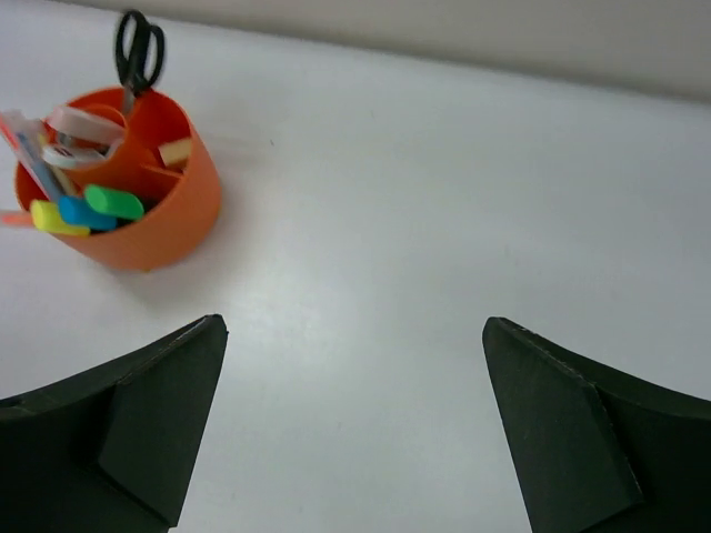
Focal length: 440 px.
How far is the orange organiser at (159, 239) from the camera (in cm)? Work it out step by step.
True size ≈ 15.5 cm
Edges: (130, 269), (151, 90)
Size in pixels = sqrt((151 - 130)^2 + (269 - 90)^2) = 180 px
Depth = focal length * true size / size in pixels = 440 * 15.5 / 180 = 37.9 cm
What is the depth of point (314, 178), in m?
0.446
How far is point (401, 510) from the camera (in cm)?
32.9
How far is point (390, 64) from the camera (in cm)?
50.0
